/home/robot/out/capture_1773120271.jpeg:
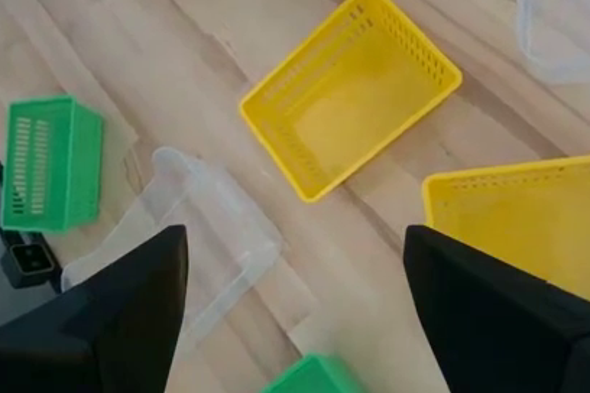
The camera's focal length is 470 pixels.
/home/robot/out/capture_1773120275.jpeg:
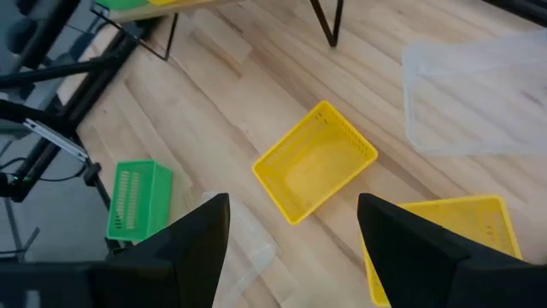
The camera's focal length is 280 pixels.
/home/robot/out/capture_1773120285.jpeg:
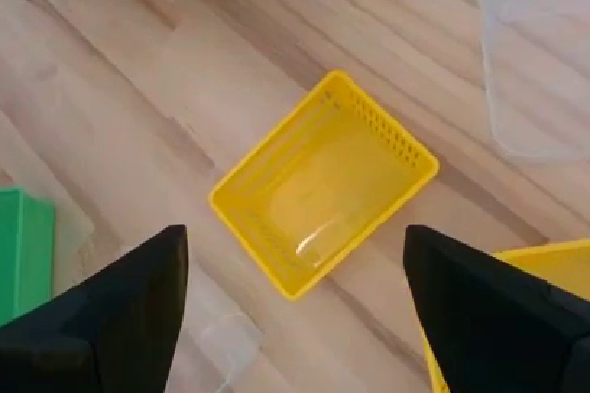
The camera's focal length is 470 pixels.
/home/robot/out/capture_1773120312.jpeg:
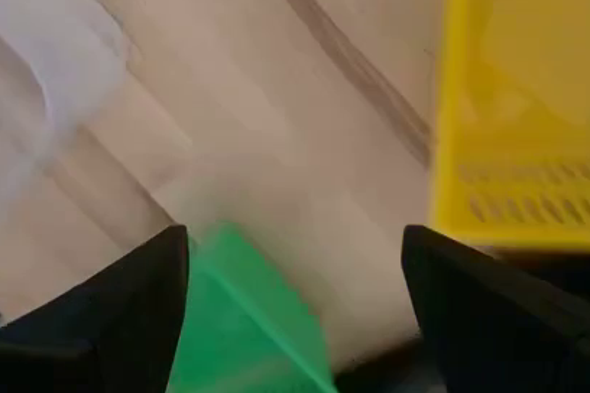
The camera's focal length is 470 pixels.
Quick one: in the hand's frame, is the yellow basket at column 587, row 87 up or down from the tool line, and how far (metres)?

Up: 0.017m

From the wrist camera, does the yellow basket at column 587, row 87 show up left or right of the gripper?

Right

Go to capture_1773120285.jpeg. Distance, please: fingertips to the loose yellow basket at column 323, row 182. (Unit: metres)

0.313m

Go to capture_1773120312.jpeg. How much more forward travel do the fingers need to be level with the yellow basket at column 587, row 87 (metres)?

0.098m

